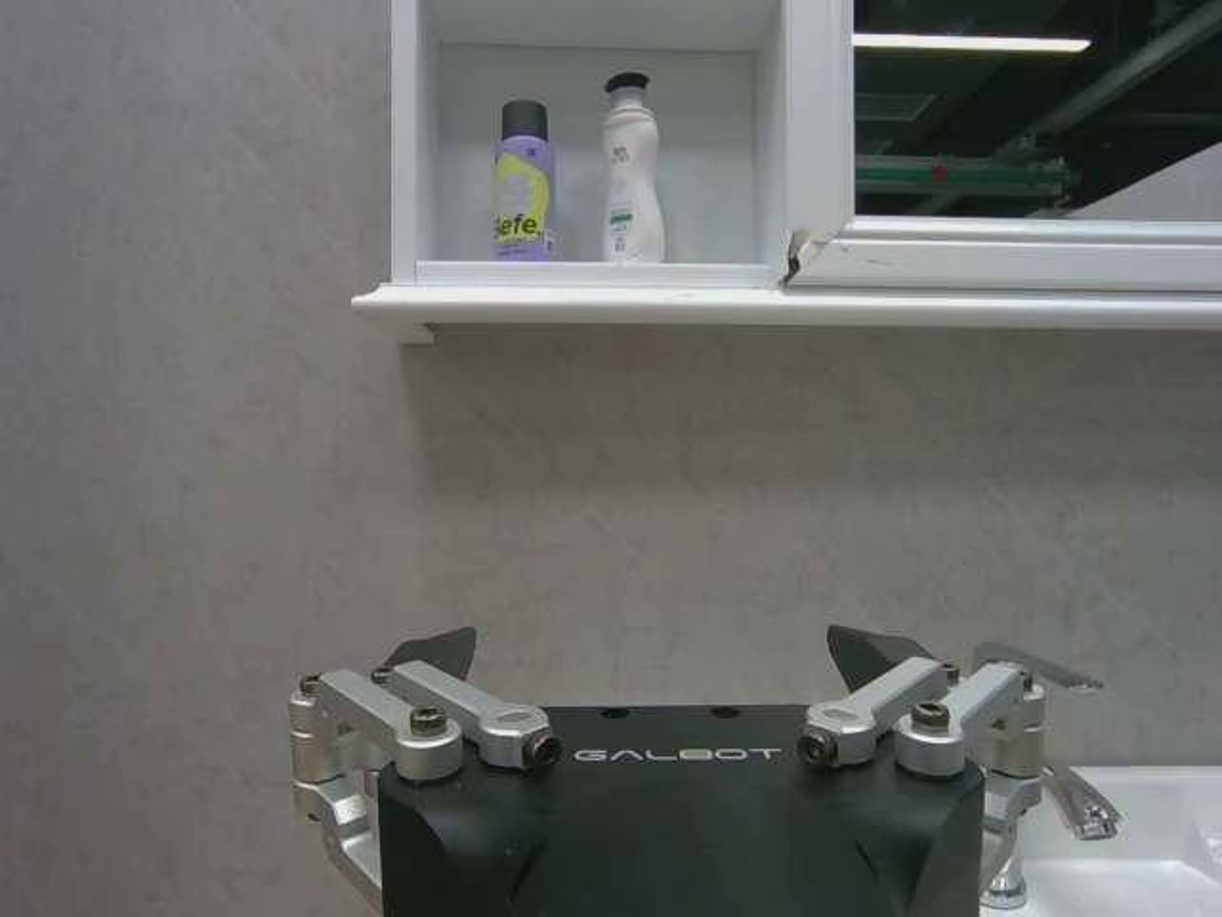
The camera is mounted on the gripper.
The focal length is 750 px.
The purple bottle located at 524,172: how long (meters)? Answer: 0.119 meters
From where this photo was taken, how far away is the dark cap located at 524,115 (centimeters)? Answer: 53.8 centimeters
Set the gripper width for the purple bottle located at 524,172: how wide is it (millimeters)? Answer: 43 millimeters
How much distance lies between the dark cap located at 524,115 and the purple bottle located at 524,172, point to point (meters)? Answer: 0.043 meters
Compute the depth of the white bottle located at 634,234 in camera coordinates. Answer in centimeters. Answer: 54.8 centimeters
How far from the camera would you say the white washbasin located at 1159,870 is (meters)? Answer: 0.603 meters
